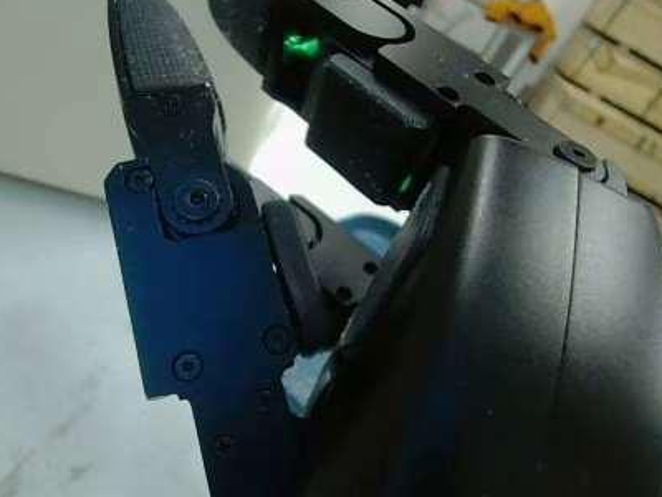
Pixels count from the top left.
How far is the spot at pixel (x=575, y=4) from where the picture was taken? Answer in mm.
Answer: 2906 millimeters
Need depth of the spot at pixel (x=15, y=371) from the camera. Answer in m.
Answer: 0.153 meters
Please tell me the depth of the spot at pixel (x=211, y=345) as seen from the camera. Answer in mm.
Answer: 76 millimeters
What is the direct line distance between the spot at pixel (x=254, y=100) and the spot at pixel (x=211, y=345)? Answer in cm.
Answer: 17.4 centimeters
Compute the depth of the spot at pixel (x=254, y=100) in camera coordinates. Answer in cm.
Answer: 22.8 centimeters
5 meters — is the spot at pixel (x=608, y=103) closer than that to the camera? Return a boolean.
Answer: true
